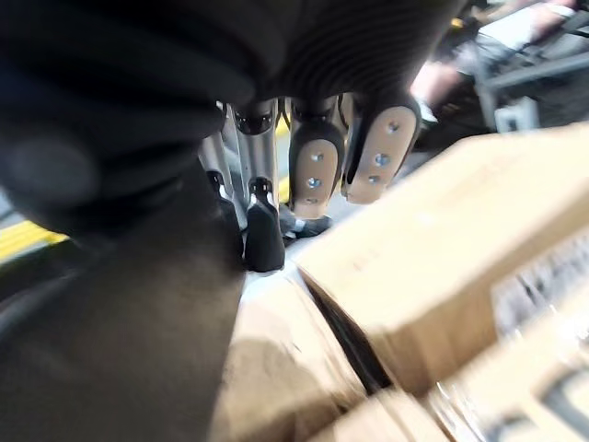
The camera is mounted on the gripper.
**Question:** Point (202, 345) to the dark housing at (129, 349), how far? Report lengths in centimetres. Round it.
**Answer:** ~2cm.

**Question:** Point (204, 176) to point (191, 286), how far? Report lengths in centimetres. Round it.
**Answer:** ~3cm.

**Question:** Point (97, 265) to point (153, 407), how far? Report lengths in centimetres. Round it.
**Answer:** ~3cm.

**Question:** Point (337, 107) to point (398, 40), how far? Report lengths in centimetres. Round it.
**Answer:** ~3cm.

**Question:** Range to point (204, 176)? Report lengths in centimetres. Round it.
**Answer:** ~9cm.

**Question:** How much larger is the depth of point (337, 107) than that of the dark housing at (129, 349)? Report lengths in centimetres. Round it.
**Answer:** ~3cm.

**Question:** Does the gap between the lens and point (191, 286) exceed 20cm? (Y/N)
**Answer:** N.

**Question:** how far away is point (153, 407) from the camera in this shot
Report lengths in centimetres. Round it.
**Answer:** ~6cm.

